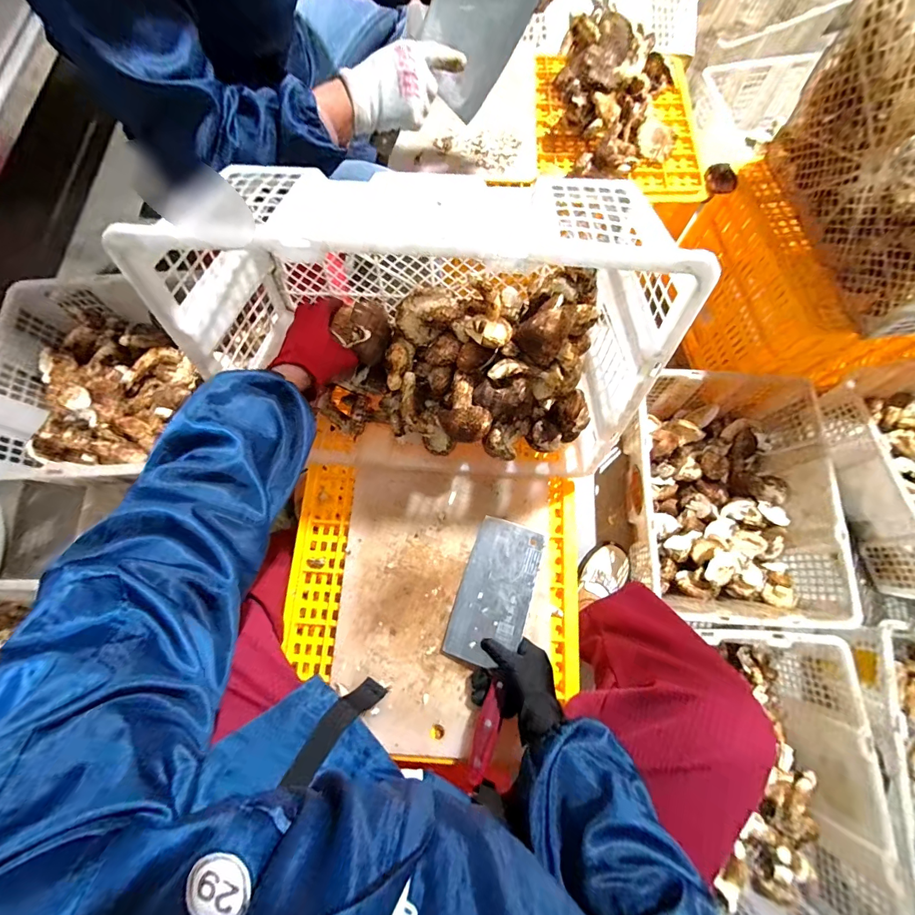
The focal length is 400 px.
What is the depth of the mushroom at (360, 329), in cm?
51.9
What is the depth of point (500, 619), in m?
0.513
